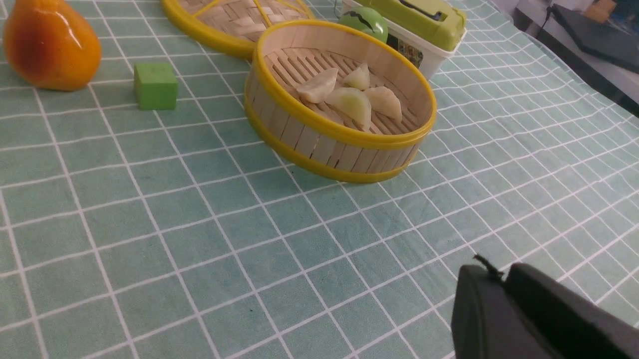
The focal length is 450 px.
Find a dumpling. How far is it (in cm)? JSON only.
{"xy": [347, 98], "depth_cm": 51.4}
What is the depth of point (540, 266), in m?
0.50
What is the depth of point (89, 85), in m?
0.46
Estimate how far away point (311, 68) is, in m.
0.57
